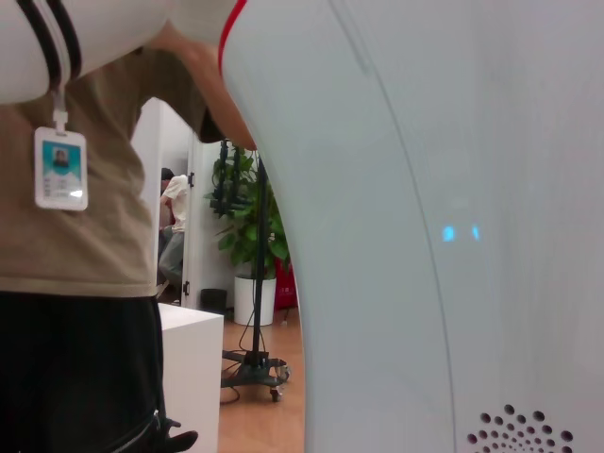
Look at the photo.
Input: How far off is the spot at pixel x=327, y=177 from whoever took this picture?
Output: about 25.6 cm
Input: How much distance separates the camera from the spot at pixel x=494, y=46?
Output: about 19.8 cm
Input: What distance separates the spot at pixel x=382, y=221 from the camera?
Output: about 23.6 cm
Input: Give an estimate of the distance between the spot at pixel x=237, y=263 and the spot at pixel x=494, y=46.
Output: about 413.9 cm
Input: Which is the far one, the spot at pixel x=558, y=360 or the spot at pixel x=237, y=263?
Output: the spot at pixel x=237, y=263
